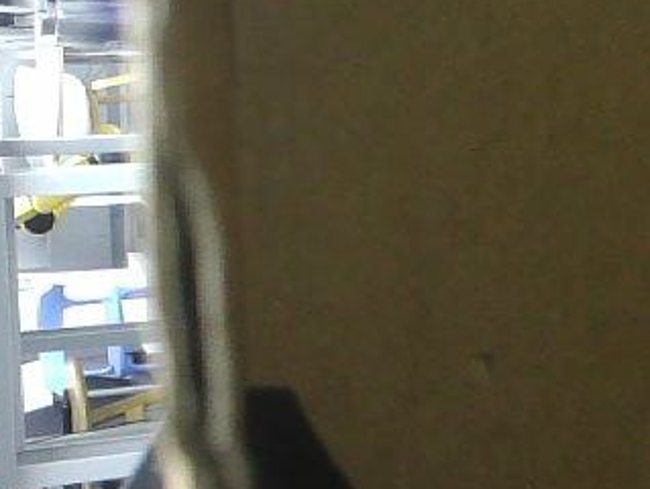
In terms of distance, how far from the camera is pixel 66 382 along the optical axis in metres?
3.62

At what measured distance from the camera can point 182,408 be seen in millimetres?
107

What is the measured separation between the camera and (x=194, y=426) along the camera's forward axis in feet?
0.34

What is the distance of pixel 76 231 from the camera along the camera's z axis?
5012 millimetres

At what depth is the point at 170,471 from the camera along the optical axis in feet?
0.31

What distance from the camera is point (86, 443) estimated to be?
2099 mm

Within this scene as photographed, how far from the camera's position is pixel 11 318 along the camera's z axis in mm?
1847

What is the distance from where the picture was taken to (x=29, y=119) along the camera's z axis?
3713 millimetres
